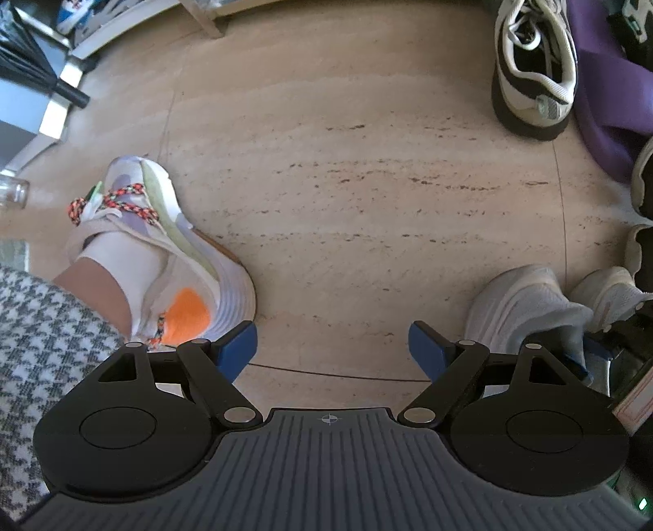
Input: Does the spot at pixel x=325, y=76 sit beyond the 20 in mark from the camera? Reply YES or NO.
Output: NO.
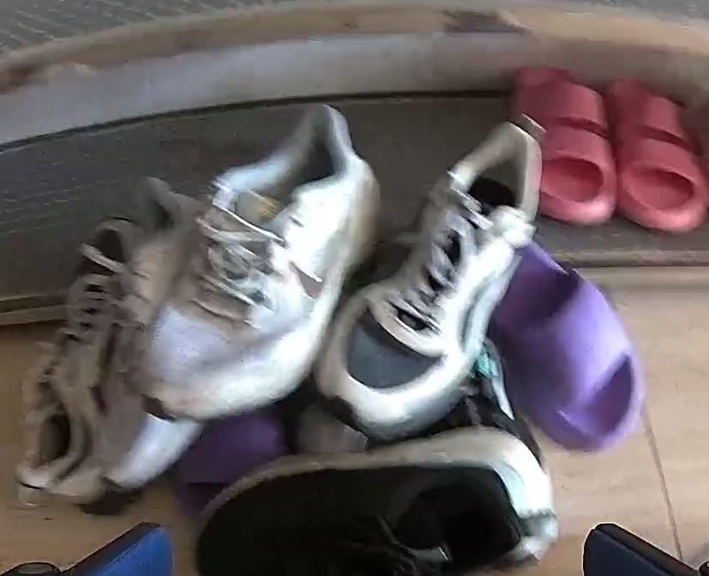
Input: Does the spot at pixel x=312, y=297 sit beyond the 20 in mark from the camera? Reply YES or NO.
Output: NO.
